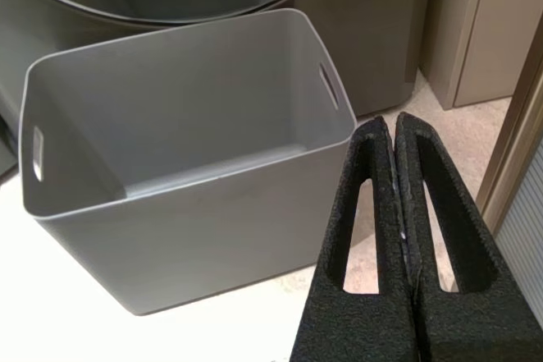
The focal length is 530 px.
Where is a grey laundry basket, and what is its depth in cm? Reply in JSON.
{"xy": [187, 128], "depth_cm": 81.9}
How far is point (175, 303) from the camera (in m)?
0.747
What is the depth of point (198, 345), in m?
0.725
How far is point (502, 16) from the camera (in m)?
0.832
